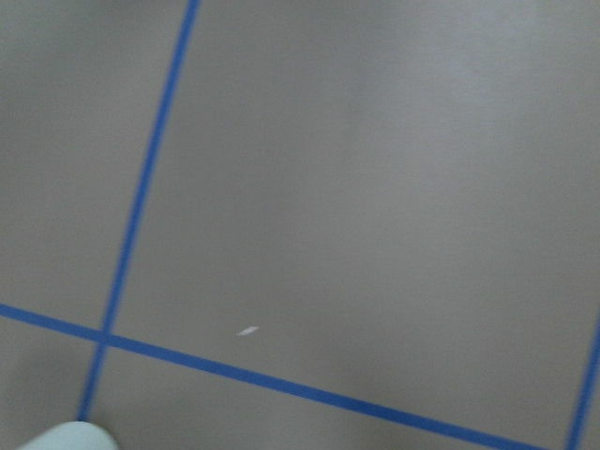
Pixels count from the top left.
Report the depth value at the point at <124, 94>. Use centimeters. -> 37.6
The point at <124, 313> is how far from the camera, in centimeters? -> 36.9
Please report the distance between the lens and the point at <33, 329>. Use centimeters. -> 37.4
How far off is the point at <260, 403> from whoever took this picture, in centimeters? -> 35.6
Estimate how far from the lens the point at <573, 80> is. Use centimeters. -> 34.7
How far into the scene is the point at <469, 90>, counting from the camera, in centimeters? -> 35.3
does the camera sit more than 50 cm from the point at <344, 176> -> no
